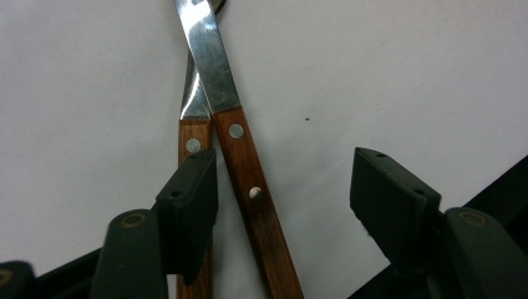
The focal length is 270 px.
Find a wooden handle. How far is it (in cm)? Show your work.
Location: (240, 156)
Endpoints: (241, 211), (271, 201)
Apparent size = sqrt((271 - 241)**2 + (211 - 201)**2) = 32 px
Actual size ~ 1.1 cm
Distance = focal length * actual size / apparent size = 270 * 1.1 / 32 = 9.3 cm
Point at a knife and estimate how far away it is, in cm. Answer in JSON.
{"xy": [194, 11], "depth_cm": 11.6}
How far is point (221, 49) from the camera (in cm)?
11.5
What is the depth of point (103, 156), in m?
0.120
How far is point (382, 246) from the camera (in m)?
0.082
